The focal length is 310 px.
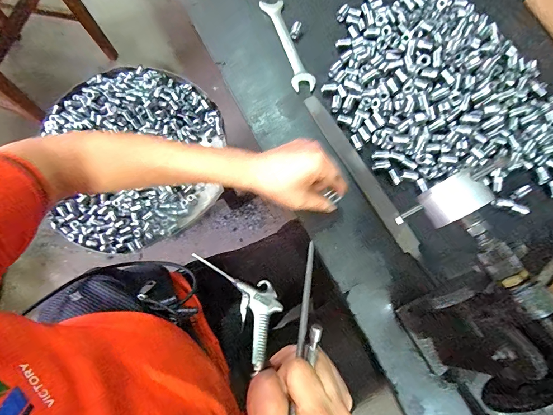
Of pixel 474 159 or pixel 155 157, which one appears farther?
pixel 474 159

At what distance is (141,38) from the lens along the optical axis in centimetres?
139.2

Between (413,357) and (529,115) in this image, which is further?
(529,115)

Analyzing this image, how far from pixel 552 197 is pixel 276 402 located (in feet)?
1.456

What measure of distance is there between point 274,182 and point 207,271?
0.836ft

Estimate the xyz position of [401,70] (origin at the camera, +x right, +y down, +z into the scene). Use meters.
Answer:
(0.172, -0.189, 0.431)

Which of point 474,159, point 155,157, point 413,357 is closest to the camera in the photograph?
point 155,157

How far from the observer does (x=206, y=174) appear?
0.336 meters

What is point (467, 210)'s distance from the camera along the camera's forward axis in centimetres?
23.1

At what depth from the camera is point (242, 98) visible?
458mm

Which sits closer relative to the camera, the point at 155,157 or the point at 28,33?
the point at 155,157

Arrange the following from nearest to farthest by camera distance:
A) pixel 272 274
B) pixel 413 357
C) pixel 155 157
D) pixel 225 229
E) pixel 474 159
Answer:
pixel 155 157
pixel 413 357
pixel 474 159
pixel 272 274
pixel 225 229

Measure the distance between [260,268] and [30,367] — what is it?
343 mm

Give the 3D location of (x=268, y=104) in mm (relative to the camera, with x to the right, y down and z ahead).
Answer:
(-12, -150, 456)

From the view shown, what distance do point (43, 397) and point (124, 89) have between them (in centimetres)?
59.4

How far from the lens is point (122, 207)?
598 millimetres

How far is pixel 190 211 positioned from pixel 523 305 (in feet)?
1.758

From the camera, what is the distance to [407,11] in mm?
479

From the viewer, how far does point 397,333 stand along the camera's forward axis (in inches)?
14.80

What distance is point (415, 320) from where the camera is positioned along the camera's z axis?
37.3cm

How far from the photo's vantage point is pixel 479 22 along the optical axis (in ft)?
1.565

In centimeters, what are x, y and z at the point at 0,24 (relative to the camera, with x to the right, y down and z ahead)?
(-70.1, -46.3, 79.4)
